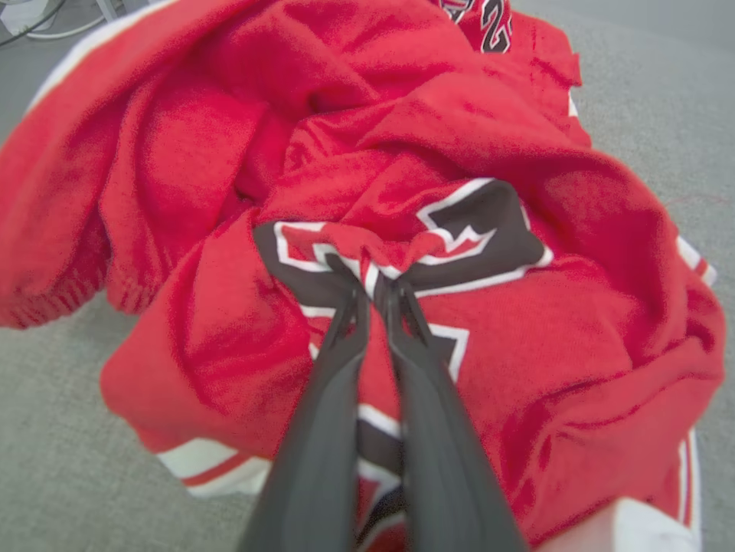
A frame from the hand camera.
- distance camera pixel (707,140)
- 196 mm.
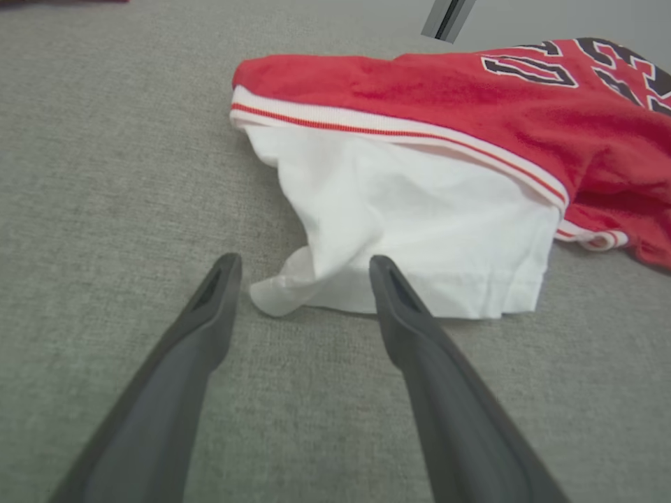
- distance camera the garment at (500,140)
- 160 mm.
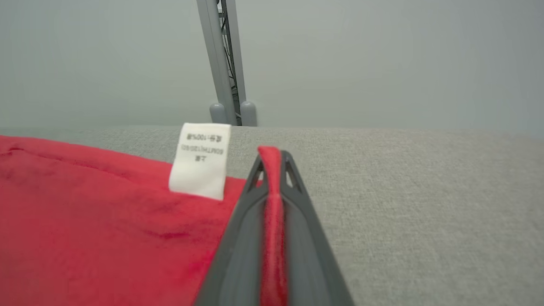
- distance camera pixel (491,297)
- 127 mm.
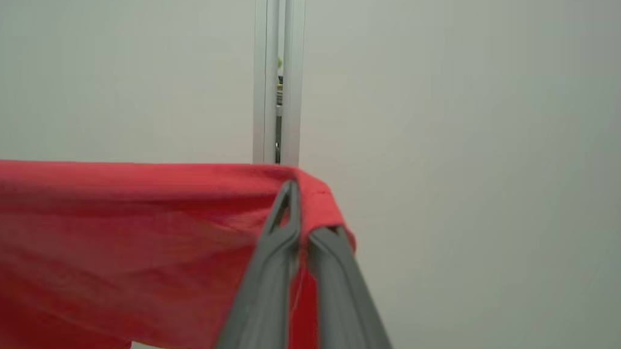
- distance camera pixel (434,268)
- 495 mm.
